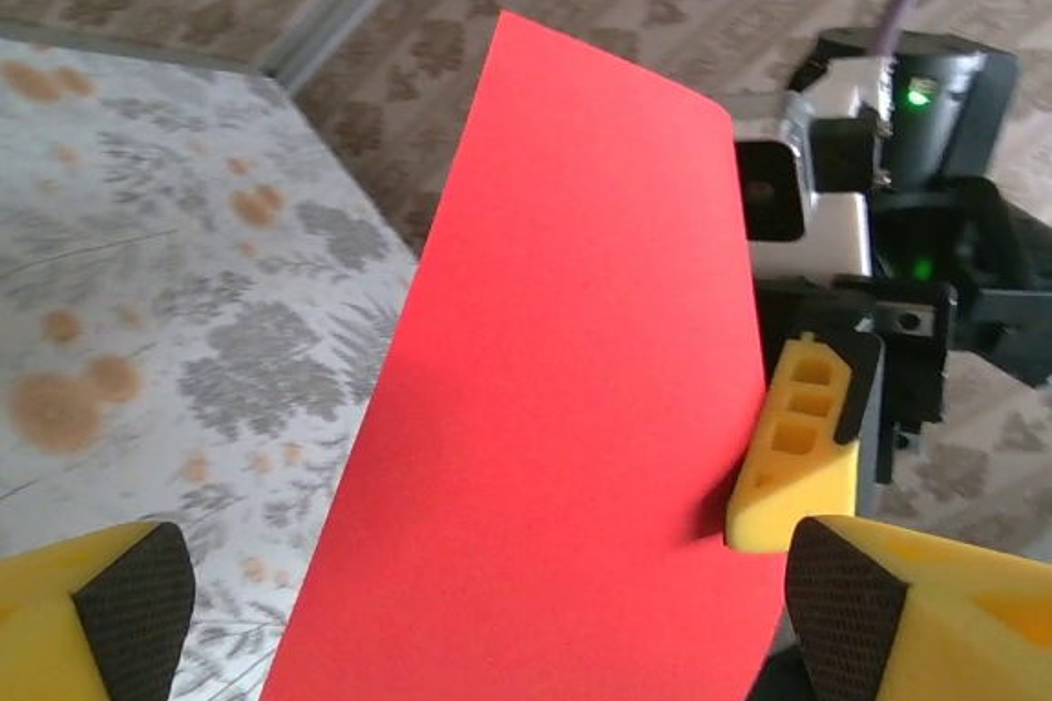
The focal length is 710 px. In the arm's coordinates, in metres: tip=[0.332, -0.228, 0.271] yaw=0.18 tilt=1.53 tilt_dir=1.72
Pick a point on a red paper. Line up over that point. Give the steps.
Red paper: pixel (547, 554)
Where the gripper would land: below the image
Gap right in the image ≈ 0.047 m
Gap up in the image ≈ 0.046 m
Image right, in the arm's axes = (cos(yaw), sin(yaw)) = (cos(0.18), sin(0.18)) = (0.984, 0.179)
Image up, in the arm's axes = (-sin(yaw), cos(yaw)) = (-0.179, 0.984)
Move = gap right × image right + gap up × image up = 0.047 × (0.984, 0.179) + 0.046 × (-0.179, 0.984) = (0.038, 0.054) m
Target = tip + move = (0.332, -0.228) + (0.038, 0.054) = (0.370, -0.174) m
Length of the move = √(0.038² + 0.054²) = 0.066 m
Lined up already (within 0.02 m)? 0.066 ≥ 0.02, so no
